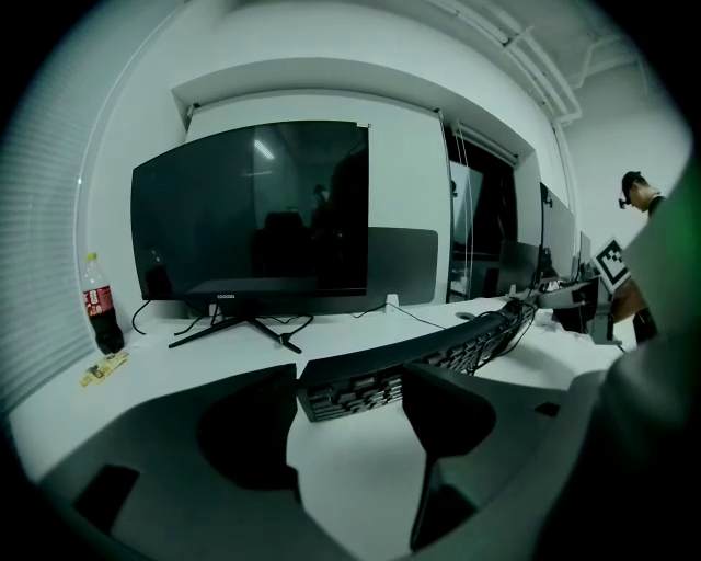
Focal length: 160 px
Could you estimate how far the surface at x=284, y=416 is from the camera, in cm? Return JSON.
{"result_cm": 6.8}

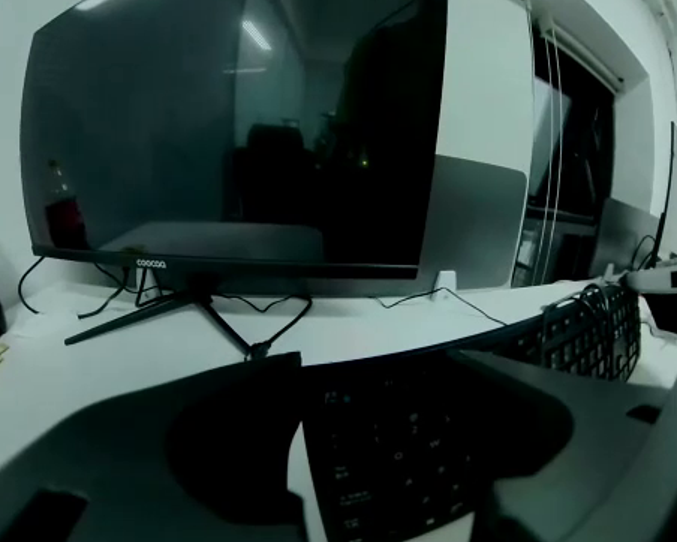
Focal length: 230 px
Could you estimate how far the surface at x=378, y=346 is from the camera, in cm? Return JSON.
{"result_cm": 28.8}

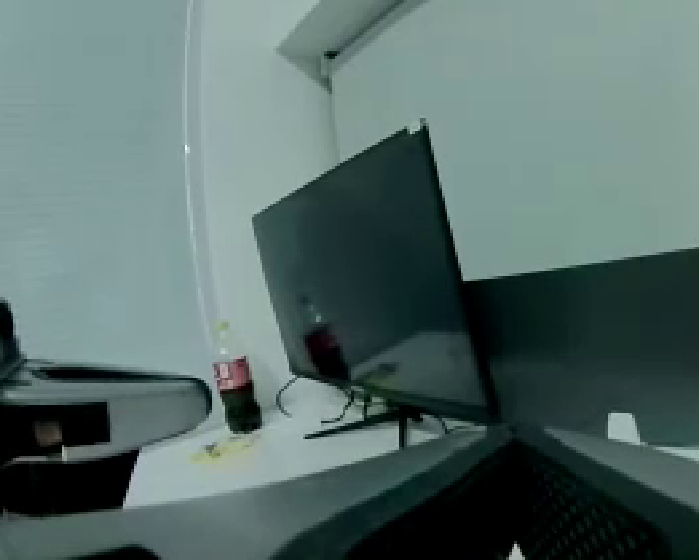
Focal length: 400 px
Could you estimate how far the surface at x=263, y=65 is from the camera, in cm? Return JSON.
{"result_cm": 124.0}

